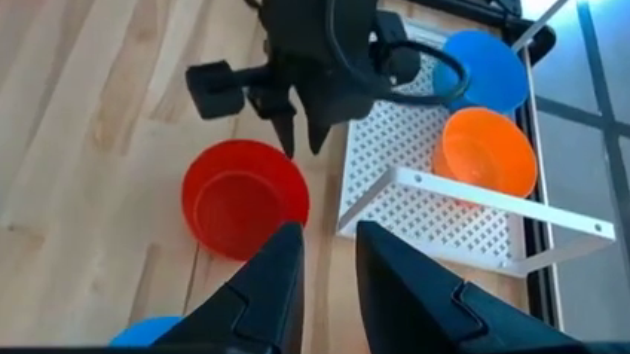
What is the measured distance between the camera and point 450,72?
22.87 inches

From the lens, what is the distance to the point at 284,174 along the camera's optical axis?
0.493 metres

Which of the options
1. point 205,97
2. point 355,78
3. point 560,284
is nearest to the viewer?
point 355,78

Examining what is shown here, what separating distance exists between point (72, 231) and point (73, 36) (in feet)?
0.720

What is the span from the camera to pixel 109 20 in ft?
1.729

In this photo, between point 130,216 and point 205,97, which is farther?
point 130,216

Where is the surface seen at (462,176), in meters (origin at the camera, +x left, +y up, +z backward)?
(-0.172, 0.001, -0.572)

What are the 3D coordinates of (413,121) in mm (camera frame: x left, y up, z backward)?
(-119, 68, -591)

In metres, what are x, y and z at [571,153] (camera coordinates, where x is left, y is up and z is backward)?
(-0.978, 0.089, -1.881)

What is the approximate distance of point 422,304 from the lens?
7.3cm

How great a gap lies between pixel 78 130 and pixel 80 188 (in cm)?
6.2

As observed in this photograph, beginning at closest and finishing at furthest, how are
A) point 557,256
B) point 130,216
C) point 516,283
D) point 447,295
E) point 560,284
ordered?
point 447,295
point 130,216
point 557,256
point 516,283
point 560,284

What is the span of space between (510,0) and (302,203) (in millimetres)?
471

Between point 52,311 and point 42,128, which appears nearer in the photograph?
point 52,311

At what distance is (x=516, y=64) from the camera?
0.623 metres

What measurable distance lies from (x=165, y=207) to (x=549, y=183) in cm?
165.1

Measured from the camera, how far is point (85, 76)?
49.1 centimetres

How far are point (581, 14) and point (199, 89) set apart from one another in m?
2.455

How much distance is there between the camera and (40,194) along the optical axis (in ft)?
1.415

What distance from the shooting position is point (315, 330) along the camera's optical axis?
1.499ft

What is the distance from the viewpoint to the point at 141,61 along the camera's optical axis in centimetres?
51.8

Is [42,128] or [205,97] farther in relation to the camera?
[42,128]

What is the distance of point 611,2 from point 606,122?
0.781 m
